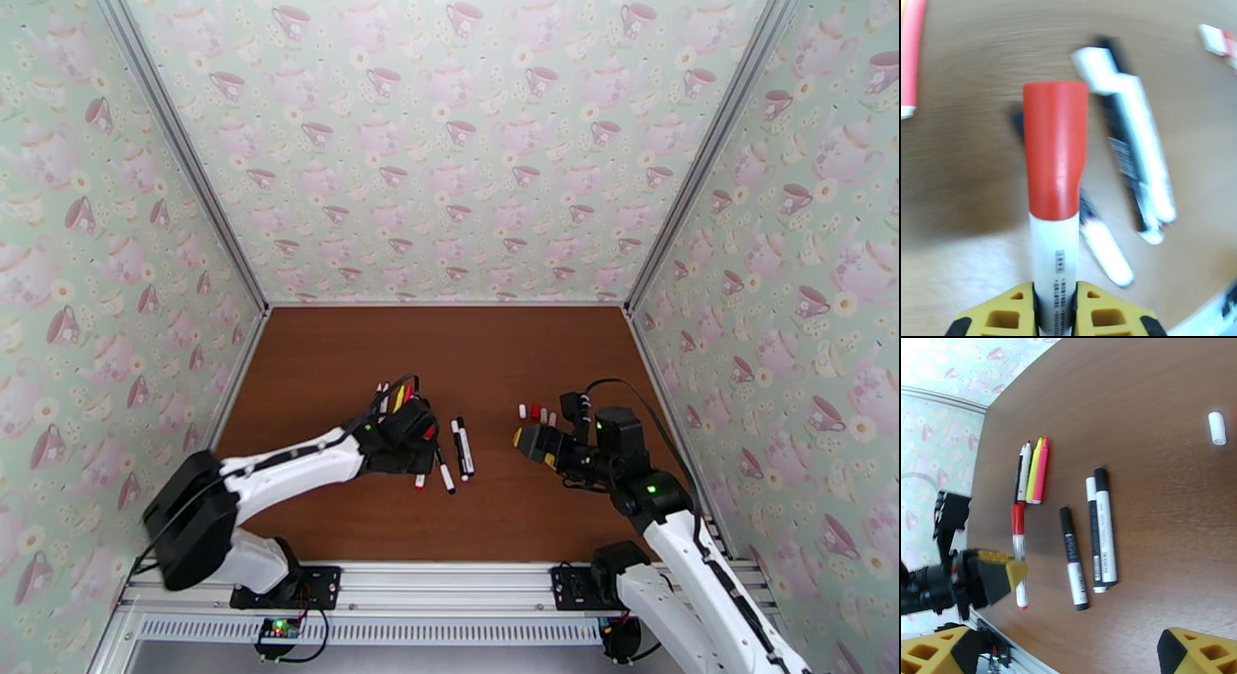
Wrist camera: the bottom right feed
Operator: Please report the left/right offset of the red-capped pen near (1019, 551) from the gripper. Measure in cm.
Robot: 7.0 centimeters to the left.
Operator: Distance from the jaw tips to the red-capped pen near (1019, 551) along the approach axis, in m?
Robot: 0.176 meters.
